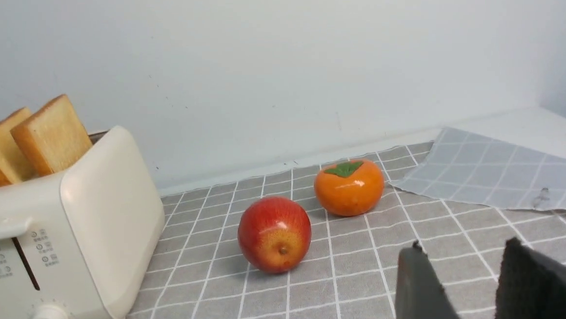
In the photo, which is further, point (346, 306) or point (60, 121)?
point (60, 121)

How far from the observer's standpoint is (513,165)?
565 millimetres

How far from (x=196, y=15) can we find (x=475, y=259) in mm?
529

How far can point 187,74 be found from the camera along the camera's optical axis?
73.6 cm

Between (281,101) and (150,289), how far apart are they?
38.0 cm

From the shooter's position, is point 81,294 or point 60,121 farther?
point 60,121

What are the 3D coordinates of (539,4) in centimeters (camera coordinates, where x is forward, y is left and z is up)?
(68.1, -39.3, 23.7)

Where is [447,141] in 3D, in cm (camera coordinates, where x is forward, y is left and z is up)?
(67.9, -25.3, 2.8)

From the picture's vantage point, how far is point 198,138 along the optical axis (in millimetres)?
784

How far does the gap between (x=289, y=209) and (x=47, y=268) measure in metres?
0.23

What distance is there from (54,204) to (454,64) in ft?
2.01

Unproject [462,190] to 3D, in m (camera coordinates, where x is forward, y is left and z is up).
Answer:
(0.544, -0.221, -0.038)

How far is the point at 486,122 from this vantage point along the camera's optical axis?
729 millimetres

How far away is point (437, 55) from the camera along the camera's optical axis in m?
0.72

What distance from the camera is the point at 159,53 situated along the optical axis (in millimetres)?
722

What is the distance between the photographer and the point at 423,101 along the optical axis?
74.9cm

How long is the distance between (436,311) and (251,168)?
72.1cm

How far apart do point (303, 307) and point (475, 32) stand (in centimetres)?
52.6

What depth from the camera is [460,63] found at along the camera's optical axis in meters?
0.72

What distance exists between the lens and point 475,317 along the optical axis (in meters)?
0.35

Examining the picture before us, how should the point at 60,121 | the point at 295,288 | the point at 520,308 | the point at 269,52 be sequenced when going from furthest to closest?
the point at 269,52 → the point at 60,121 → the point at 295,288 → the point at 520,308

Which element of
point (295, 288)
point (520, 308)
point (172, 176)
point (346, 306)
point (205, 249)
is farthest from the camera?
point (172, 176)

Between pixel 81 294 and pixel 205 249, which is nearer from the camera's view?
pixel 81 294
